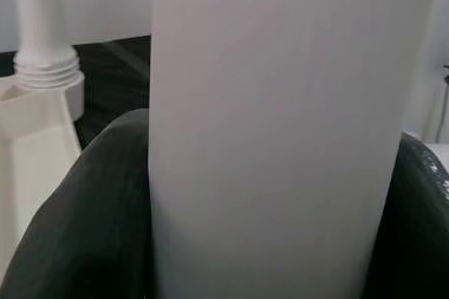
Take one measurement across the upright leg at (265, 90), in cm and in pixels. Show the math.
Physical size ≈ 3.2 cm
Edge pixels: (151, 86), (407, 95)
Apparent size = √((407 − 151)² + (95 − 86)²) = 256 px
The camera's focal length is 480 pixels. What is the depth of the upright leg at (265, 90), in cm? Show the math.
Depth = focal length × physical size / apparent size = 480 × 3.2 / 256 = 6.0 cm
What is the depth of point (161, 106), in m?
0.061
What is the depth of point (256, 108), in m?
0.056
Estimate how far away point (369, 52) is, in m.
0.055
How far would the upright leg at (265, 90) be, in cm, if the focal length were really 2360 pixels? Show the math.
Depth = focal length × physical size / apparent size = 2360 × 3.2 / 256 = 29.5 cm
